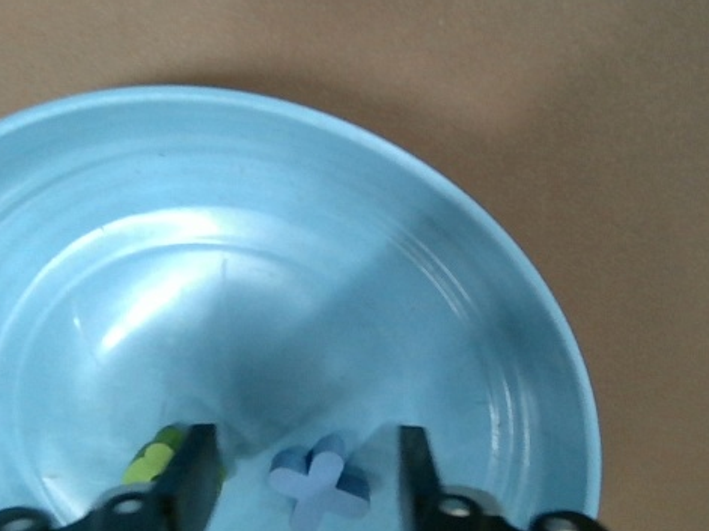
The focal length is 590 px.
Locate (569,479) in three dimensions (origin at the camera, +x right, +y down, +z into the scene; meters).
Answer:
(0.054, 0.054, 0.148)

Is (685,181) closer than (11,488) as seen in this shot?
Yes

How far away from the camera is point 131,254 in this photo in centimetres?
15.2

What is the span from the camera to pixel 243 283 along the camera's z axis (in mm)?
154

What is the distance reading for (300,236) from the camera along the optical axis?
5.85 inches

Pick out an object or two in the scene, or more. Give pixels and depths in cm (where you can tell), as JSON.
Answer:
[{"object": "blue x-shaped letter", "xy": [324, 486], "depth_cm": 16.3}, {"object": "yellow-green letter", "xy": [161, 455]}, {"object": "plate", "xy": [232, 236], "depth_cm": 15.0}]

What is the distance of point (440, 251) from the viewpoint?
14.0cm

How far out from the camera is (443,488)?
0.410ft

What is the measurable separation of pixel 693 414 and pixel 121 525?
152 mm

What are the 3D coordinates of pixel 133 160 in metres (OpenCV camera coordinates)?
(-0.054, -0.026, 0.139)

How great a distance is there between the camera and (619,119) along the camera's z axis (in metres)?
0.145

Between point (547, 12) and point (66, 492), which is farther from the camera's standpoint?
point (66, 492)

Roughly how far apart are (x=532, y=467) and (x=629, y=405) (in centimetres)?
3.6

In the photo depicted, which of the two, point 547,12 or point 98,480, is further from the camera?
point 98,480

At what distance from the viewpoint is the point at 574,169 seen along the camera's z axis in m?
0.149

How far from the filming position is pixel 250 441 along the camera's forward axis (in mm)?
168

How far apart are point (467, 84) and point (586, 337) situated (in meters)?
0.076

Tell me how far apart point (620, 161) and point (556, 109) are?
0.022m
